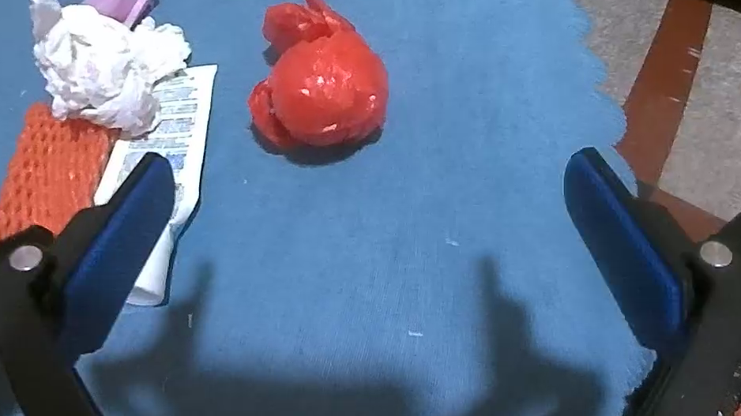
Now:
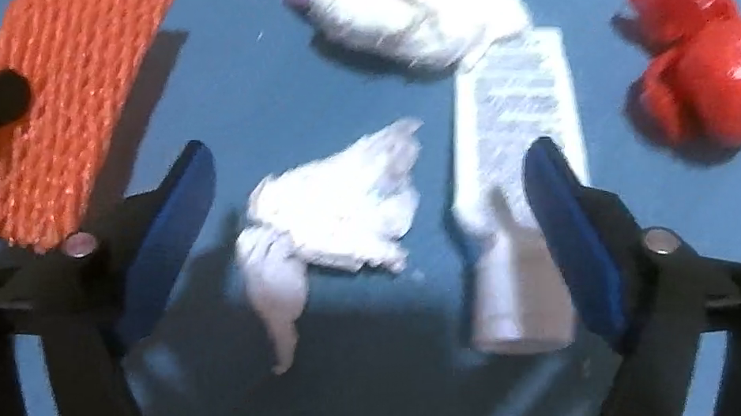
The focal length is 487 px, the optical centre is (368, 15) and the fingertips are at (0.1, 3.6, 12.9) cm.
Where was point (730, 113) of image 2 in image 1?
[302, 119]
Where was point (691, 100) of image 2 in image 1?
[276, 112]
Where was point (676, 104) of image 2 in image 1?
[273, 116]
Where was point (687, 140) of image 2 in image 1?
[287, 145]
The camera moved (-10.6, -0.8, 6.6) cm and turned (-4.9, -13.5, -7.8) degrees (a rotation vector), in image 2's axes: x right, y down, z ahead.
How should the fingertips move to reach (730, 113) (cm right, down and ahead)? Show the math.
Same point in image 1: (302, 119)
Lens distortion: too large to triangulate
Depth ≈ 12.6 cm
Right of the camera ≈ 12.0 cm
Down from the camera ≈ 3.3 cm
From the fingertips = (right, down, depth) - fingertips = (12.0, 3.3, 12.6) - (0.1, 3.6, 12.9) = (11.9, -0.3, -0.3) cm
If I closed now, would that point be between the fingertips? no
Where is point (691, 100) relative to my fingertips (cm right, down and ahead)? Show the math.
Same point in image 1: (276, 112)
Lens distortion: too large to triangulate
Depth ≈ 13.8 cm
Right of the camera ≈ 11.1 cm
Down from the camera ≈ 2.9 cm
From the fingertips = (right, down, depth) - fingertips = (11.1, 2.9, 13.8) - (0.1, 3.6, 12.9) = (11.0, -0.7, 0.9) cm
If I closed now, would that point be between the fingertips? no
